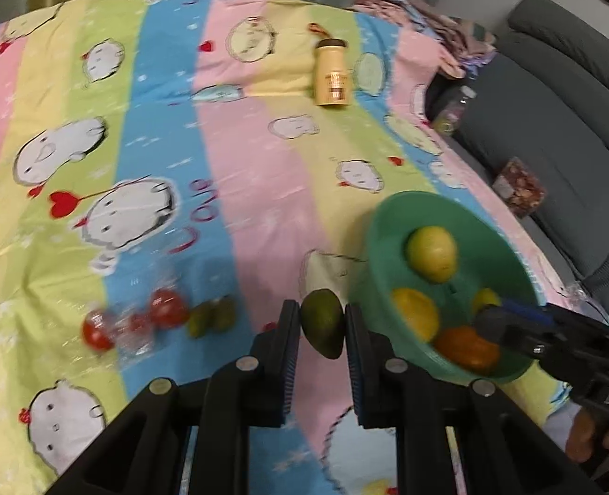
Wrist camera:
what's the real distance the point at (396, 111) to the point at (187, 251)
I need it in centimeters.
63.0 centimeters

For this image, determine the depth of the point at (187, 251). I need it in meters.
0.226 meters

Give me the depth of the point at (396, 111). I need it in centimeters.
63.9 centimeters

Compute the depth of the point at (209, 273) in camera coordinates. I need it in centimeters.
23.4 centimeters

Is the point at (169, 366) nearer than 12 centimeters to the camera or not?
no

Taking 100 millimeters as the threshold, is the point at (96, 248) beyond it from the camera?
yes

